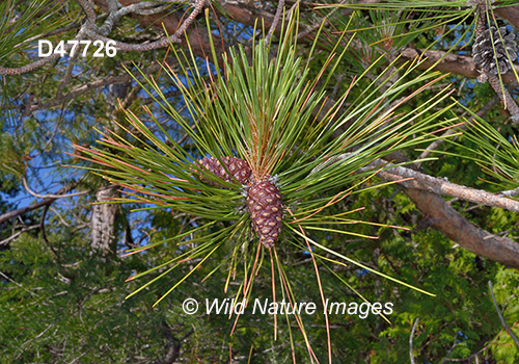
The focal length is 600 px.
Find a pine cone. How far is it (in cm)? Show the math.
Location: (266, 211)
Endpoints: (262, 181), (270, 248)
Span in pixels = sqrt((270 - 262)^2 + (248 - 181)^2) = 67 px
Actual span ≈ 4.6 cm
Distance = focal length * actual span / span in pixels = 600 * 4.6 / 67 = 41.2 cm
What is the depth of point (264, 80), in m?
0.400
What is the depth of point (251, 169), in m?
0.440
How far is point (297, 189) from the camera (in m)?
0.424
